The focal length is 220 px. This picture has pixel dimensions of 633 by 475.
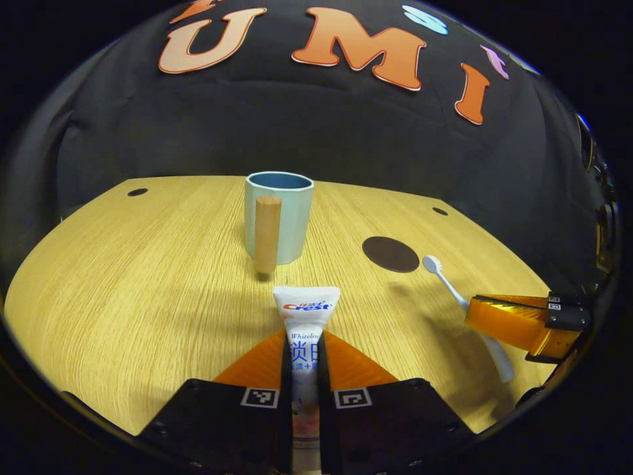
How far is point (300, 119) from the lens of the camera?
47.7cm

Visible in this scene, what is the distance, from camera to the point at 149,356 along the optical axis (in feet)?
0.362

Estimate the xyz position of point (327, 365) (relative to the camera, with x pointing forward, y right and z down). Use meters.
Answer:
(0.091, 0.007, 0.076)

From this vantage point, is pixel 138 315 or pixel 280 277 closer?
pixel 138 315

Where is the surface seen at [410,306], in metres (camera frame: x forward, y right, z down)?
(0.227, 0.117, 0.094)

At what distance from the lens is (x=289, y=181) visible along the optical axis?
26.5 centimetres

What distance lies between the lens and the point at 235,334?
162 mm

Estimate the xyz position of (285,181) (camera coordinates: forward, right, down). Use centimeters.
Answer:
(26.6, -4.0, -8.4)

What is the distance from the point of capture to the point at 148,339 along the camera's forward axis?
0.125 metres

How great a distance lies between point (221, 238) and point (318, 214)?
0.628 ft

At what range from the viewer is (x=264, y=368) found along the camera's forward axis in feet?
0.280

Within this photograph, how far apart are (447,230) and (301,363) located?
502 mm

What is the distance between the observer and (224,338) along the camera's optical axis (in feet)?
0.509

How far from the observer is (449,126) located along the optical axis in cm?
51.2

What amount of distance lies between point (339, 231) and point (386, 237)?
8.6 centimetres

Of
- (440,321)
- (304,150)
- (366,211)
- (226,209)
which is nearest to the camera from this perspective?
(440,321)

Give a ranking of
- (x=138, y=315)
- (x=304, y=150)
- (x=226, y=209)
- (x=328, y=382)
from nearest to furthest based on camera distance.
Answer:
(x=328, y=382) → (x=138, y=315) → (x=226, y=209) → (x=304, y=150)

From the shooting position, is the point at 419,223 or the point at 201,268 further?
the point at 419,223

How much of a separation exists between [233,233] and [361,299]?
8.40 inches

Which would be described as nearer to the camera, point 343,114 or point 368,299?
point 368,299

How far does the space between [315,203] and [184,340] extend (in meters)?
0.379

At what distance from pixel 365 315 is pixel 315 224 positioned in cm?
20.5

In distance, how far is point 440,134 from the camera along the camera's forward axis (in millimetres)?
532
